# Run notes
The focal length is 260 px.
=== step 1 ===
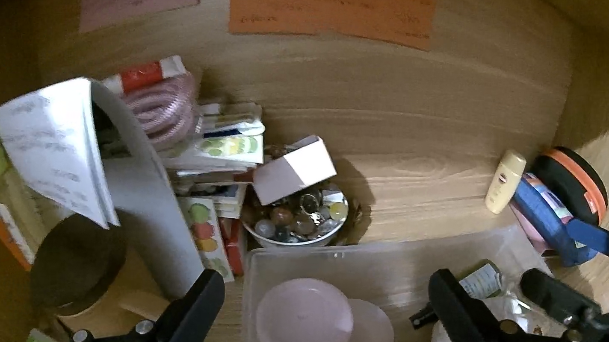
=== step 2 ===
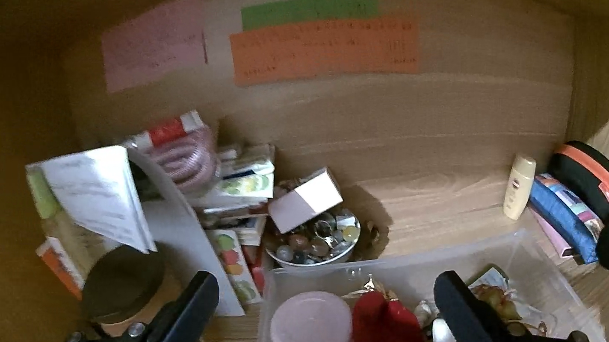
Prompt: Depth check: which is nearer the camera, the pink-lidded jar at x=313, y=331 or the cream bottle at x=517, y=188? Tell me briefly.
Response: The pink-lidded jar, by the look of it.

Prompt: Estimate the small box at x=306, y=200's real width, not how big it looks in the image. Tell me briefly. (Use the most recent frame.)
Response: Probably around 3.4 centimeters.

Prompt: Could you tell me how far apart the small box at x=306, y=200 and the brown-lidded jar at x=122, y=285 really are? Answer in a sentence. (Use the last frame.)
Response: It's about 18.5 centimeters.

